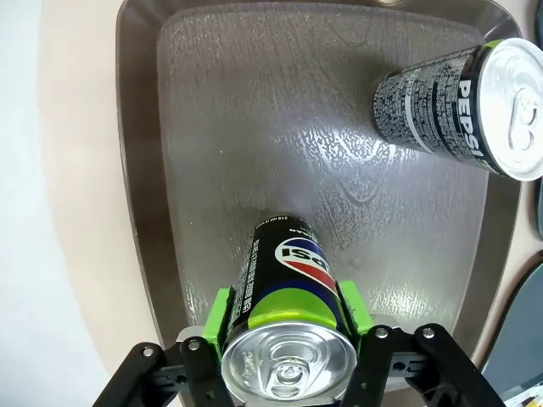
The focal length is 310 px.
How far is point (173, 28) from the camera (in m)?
0.163
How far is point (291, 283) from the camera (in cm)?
11.9
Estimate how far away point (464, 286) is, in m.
0.240
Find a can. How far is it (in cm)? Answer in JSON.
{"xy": [289, 351], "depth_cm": 10.2}
